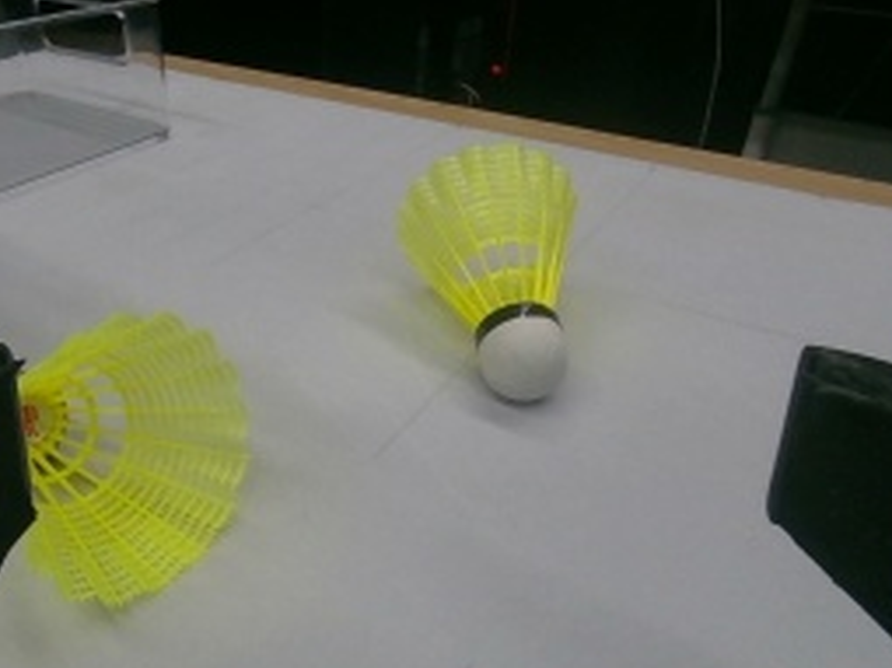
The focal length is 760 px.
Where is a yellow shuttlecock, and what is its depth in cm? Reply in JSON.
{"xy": [487, 208], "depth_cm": 24.9}
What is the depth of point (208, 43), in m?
1.533
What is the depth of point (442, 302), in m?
0.289
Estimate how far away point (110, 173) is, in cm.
40.2
